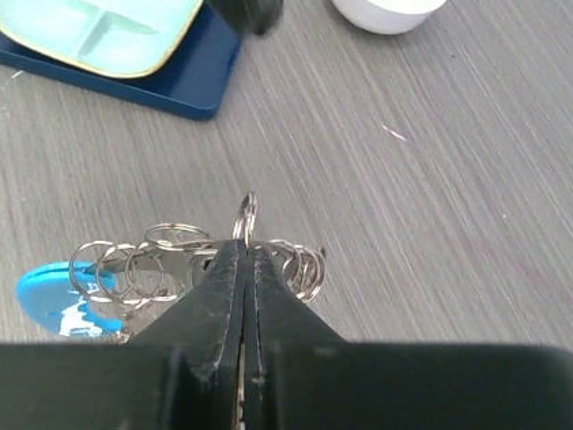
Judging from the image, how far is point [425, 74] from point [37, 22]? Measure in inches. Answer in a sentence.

The distance is about 12.9 inches.

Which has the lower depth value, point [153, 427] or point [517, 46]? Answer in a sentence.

Point [153, 427] is nearer the lens.

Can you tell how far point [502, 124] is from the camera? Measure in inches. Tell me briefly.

Around 19.1 inches.

